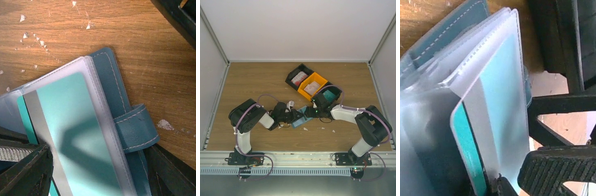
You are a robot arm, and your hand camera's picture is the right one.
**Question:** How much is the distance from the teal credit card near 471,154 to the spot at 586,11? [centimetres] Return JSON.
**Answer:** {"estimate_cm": 11.6}

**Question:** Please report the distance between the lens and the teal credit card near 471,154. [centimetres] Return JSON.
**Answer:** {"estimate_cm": 7.1}

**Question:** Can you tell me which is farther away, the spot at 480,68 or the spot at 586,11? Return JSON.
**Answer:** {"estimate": "spot at 586,11"}

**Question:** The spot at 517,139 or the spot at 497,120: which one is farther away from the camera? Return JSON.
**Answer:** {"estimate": "spot at 517,139"}

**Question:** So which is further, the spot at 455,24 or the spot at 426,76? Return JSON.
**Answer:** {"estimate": "spot at 455,24"}

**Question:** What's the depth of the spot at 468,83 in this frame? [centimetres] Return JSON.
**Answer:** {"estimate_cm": 6.9}

